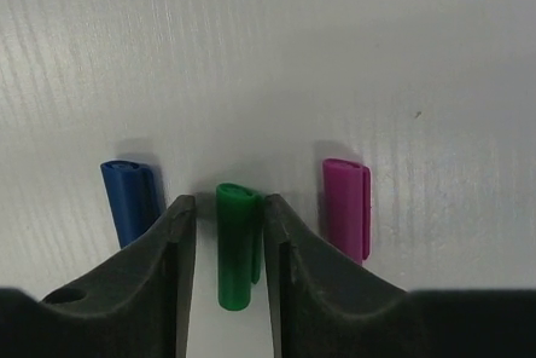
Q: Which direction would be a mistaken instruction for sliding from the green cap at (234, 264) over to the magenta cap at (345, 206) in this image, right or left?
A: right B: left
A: B: left
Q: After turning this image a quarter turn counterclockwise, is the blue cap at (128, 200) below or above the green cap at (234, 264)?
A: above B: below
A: B: below
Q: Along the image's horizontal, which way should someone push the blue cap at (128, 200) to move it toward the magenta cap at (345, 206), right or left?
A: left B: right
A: B: right
